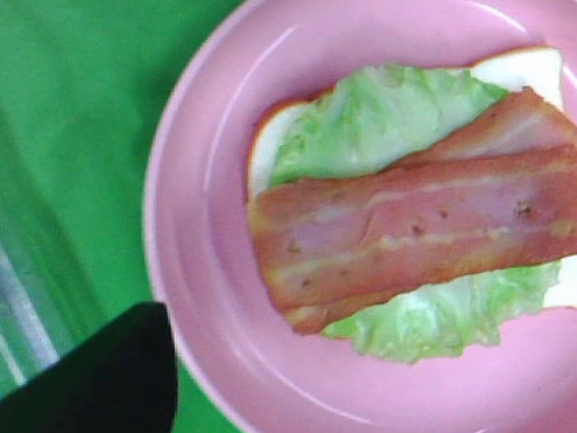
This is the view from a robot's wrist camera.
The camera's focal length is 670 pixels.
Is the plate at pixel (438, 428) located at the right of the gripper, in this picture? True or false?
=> True
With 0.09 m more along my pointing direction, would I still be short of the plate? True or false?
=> True
